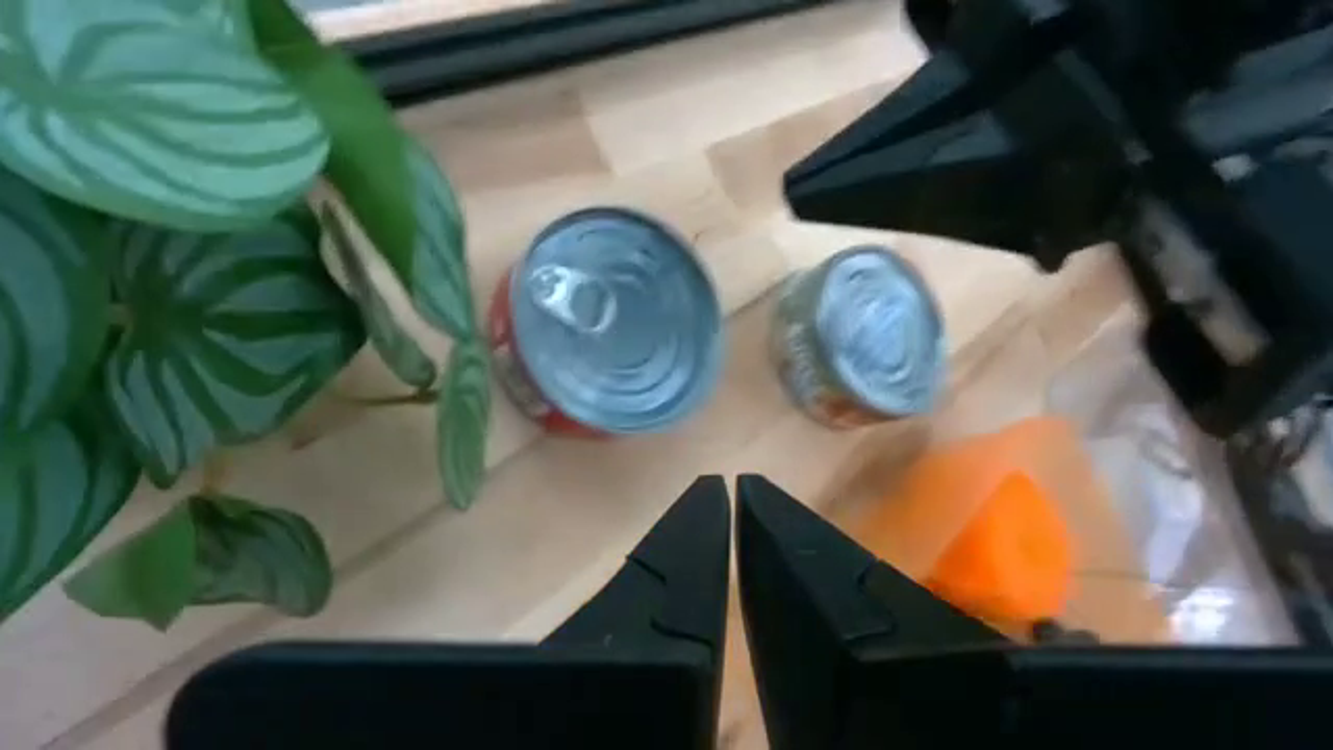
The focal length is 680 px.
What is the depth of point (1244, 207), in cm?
14.5
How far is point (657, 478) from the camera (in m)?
0.269
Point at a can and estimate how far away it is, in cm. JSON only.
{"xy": [605, 321], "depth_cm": 23.6}
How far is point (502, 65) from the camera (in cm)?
25.9
